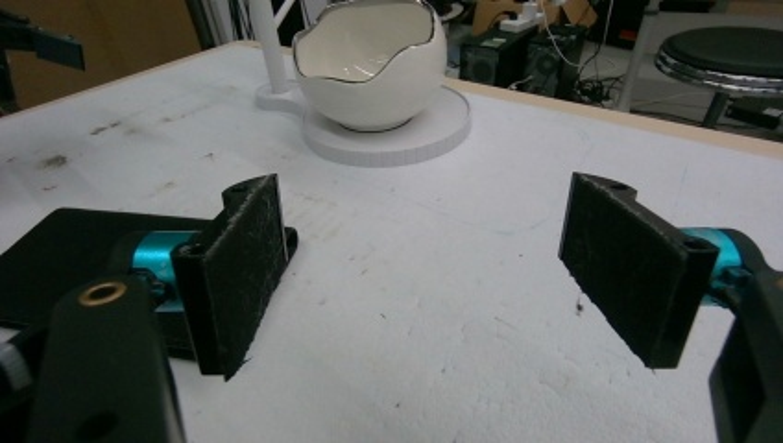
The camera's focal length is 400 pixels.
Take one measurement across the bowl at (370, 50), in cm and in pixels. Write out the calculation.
Real span: about 12.7 cm
Edge pixels: (296, 65), (444, 65)
Span in the image = 444 - 296 = 148 px
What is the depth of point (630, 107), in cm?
176.5
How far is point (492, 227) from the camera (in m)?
0.275
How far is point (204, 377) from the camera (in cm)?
20.3
